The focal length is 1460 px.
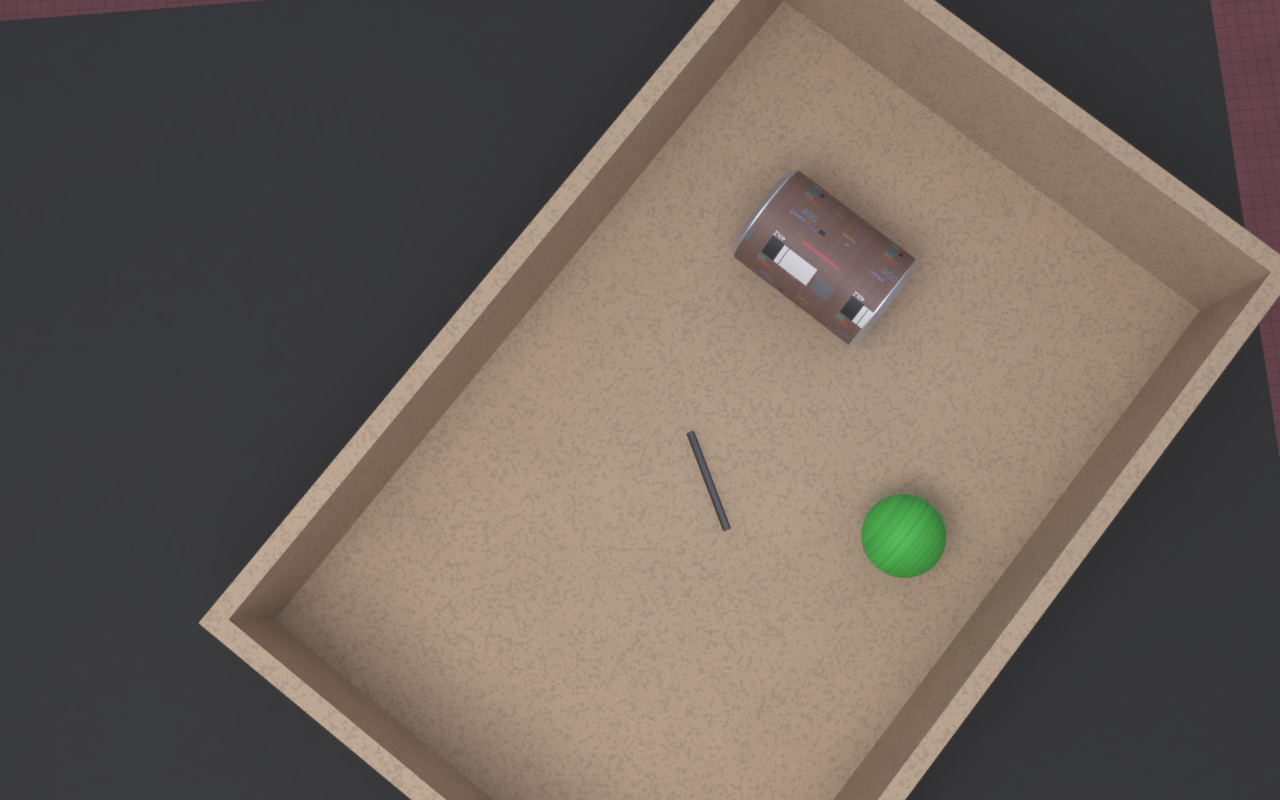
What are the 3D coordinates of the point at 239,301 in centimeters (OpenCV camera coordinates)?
(-28.6, -7.0, 103.9)

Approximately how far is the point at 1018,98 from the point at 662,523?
0.371 metres

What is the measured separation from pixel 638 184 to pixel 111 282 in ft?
1.257

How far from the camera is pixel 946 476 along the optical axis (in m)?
1.020

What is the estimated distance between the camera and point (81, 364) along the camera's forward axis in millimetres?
1032

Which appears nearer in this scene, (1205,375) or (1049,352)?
(1205,375)

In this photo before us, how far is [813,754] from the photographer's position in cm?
99.1

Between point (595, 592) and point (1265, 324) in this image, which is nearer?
point (595, 592)

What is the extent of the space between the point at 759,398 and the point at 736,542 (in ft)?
0.337

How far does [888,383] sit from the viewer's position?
1.029 metres

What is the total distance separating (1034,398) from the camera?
3.374 feet

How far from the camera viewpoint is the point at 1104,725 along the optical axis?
99.8 cm

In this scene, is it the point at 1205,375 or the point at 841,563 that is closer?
the point at 1205,375

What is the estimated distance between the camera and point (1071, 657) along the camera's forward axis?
100.5cm

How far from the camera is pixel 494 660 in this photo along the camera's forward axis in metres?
0.999

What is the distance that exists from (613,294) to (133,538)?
0.376 m

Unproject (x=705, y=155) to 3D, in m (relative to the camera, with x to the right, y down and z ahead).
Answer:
(0.047, -0.177, 1.054)

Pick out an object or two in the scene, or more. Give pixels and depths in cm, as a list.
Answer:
- can (823, 257): 96.8 cm
